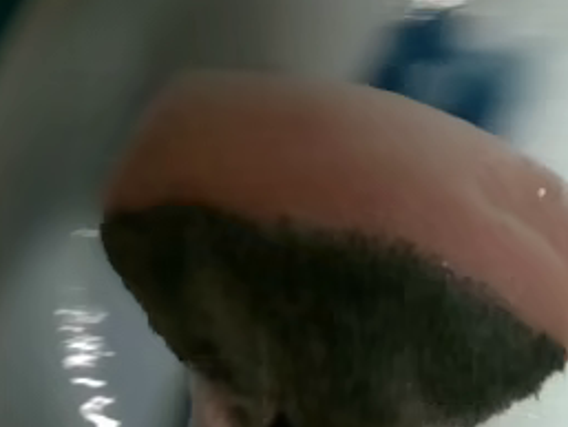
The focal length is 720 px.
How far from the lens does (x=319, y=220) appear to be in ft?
0.272

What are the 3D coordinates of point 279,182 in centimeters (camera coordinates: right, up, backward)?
(0.0, 0.4, -8.4)

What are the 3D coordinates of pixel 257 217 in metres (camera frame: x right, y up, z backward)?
(-0.003, 0.000, -0.083)

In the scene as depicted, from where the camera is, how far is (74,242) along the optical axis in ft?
0.352

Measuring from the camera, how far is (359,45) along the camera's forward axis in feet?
0.325

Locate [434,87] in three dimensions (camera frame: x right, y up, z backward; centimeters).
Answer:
(2.2, 1.8, -10.1)

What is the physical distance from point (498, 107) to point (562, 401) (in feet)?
0.184

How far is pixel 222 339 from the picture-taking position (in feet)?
0.290

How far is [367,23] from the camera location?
0.098 m

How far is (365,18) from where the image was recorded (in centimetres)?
9.8

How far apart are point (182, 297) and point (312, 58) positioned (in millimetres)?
37

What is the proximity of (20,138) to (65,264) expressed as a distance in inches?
0.77

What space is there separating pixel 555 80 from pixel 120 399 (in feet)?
0.269

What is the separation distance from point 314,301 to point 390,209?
14 mm

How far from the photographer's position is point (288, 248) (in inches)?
3.25

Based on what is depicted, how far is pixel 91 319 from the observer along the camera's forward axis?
0.111 meters

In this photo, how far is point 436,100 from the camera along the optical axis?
10.2cm

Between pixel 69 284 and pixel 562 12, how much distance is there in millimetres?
82
